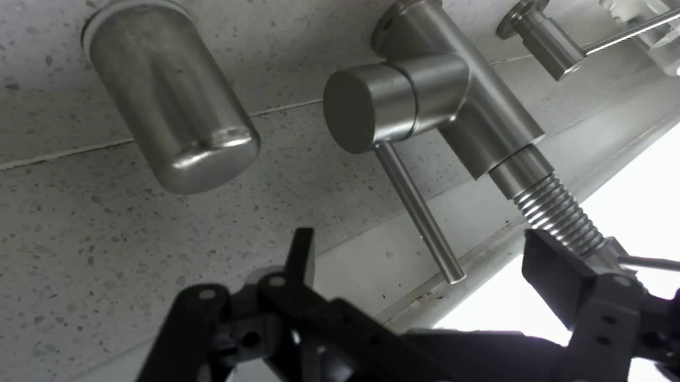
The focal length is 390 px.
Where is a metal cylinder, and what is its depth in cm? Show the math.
Pixel: (187, 121)
Opposite edges: (123, 118), (217, 64)
Size in the image = sqrt((217 - 123)^2 + (118 - 64)^2) = 108 px
Actual size: about 4.0 cm
Distance = focal length * actual size / size in the image = 390 * 4.0 / 108 = 14.4 cm
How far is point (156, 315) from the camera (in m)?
0.177
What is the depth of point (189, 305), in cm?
9.9
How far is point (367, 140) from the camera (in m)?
0.199
